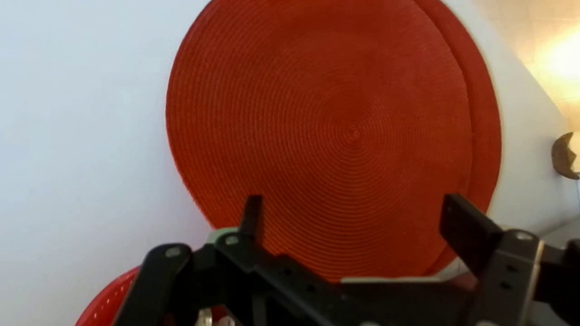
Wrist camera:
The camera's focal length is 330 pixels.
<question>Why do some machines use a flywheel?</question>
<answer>A flywheel stores rotational energy and helps keep the machine's speed steady.</answer>
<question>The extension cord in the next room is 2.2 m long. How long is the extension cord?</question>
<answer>2.2 m</answer>
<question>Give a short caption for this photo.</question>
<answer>Gripper above round woven placemats</answer>
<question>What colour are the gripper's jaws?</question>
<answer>Black</answer>
<question>How far off is the white counter near column 90, row 113 from whoever took this picture (inches)?</question>
<answer>10.2</answer>
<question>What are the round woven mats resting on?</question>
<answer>A white surface</answer>
<question>Estimate how far from the lens the spot at pixel column 468, row 295 is. [inches]</question>
<answer>3.4</answer>
